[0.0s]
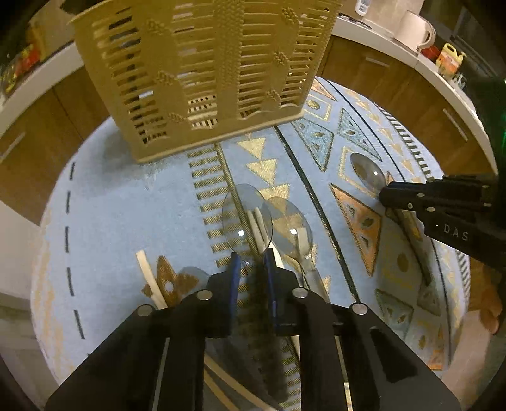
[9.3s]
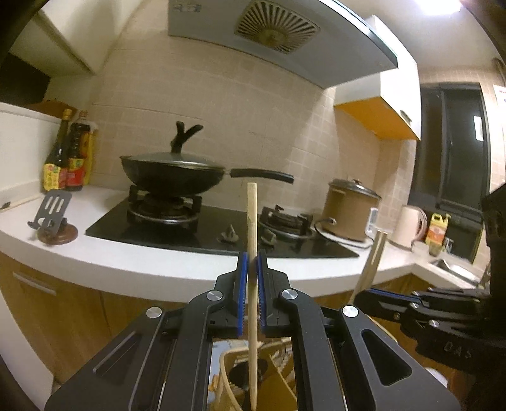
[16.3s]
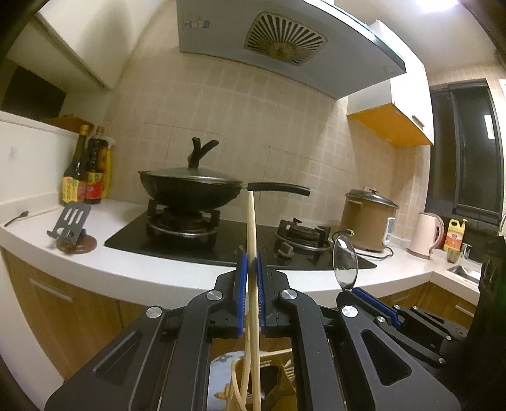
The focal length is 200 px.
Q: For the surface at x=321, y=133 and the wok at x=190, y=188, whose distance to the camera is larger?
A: I think the surface at x=321, y=133.
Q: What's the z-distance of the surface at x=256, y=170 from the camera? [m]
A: It's about 0.870m away.
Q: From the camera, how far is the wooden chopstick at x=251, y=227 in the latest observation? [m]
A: I'd estimate 0.137m.
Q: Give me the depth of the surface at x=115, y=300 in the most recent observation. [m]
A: Approximately 0.247m.
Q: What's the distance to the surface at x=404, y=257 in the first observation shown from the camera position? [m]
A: The surface at x=404, y=257 in the first observation shown sits about 0.142m away.
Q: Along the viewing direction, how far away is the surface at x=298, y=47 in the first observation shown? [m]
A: Roughly 0.107m.
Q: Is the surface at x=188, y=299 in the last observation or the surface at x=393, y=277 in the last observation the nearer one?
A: The surface at x=188, y=299 in the last observation, by the look of it.
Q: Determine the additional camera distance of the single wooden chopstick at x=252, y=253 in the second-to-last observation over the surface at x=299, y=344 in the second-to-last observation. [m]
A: About 0.068m.
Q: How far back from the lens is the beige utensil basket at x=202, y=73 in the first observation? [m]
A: About 0.103m.
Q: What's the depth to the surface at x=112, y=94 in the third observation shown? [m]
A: The surface at x=112, y=94 in the third observation shown sits about 0.616m away.
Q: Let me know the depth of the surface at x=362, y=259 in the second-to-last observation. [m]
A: 0.529m, roughly.
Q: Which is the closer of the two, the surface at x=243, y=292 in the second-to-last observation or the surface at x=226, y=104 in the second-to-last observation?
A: The nearer one is the surface at x=243, y=292 in the second-to-last observation.
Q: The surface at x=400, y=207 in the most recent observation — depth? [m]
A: 1.056m or so.
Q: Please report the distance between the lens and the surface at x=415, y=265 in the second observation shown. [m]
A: About 0.601m from the camera.
